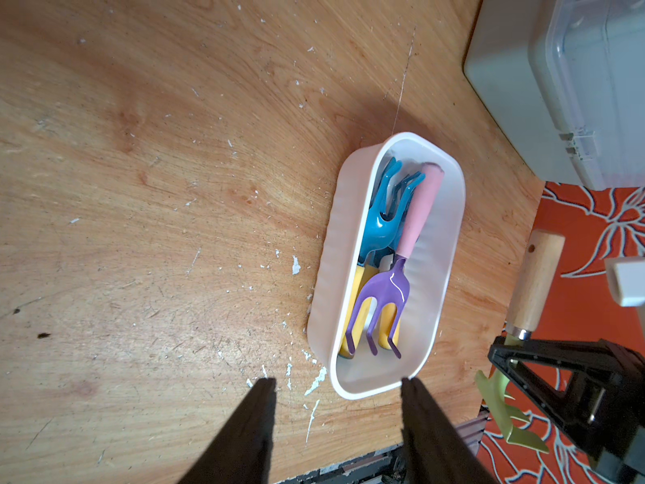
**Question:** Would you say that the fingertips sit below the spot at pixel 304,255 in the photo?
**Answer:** Yes.

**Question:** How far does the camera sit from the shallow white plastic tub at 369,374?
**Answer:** About 11.9in.

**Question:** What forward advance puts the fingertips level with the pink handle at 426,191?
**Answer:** About 9.3in.

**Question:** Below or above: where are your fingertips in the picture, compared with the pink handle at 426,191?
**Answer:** The fingertips appear below the pink handle at 426,191 in the picture.

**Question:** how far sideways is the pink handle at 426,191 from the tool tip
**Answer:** It comes to 4.1in right.

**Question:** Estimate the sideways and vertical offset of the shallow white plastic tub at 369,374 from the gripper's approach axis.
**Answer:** Move 1.5in right and 6.9in down.

